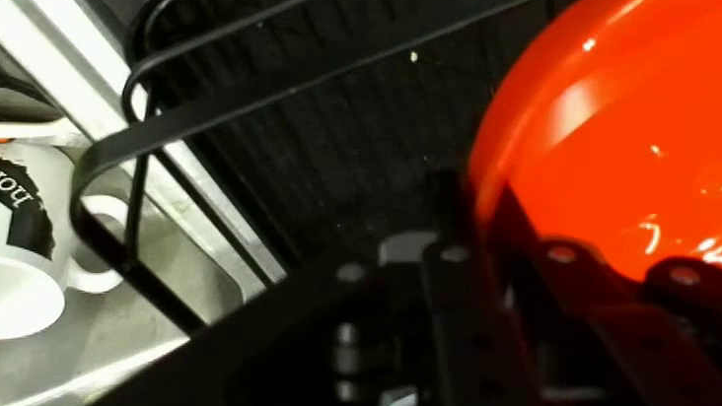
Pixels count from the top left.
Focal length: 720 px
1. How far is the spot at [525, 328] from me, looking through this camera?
13.0 centimetres
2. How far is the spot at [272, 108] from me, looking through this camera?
29.4 centimetres
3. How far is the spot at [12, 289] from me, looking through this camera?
44.1 centimetres
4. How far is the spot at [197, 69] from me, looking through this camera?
26.8 centimetres
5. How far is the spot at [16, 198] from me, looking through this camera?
43.8 centimetres
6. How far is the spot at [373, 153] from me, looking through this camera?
32.8 centimetres
